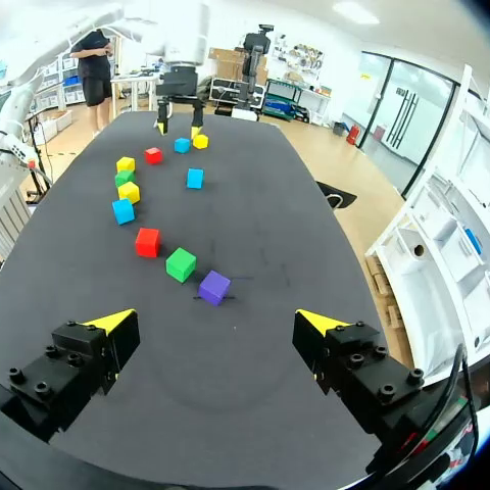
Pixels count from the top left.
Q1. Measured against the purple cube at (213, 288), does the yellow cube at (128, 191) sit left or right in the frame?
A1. Left.

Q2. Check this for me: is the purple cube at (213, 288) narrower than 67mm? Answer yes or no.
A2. Yes.

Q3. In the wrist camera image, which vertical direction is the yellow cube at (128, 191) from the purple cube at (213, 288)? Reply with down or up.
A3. Up.

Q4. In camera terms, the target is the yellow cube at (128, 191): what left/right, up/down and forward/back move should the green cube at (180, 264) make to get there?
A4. Left 119mm, up 121mm, forward 84mm.

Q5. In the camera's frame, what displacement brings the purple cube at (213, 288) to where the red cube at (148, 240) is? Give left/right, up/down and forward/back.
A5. Left 95mm, up 59mm, forward 32mm.

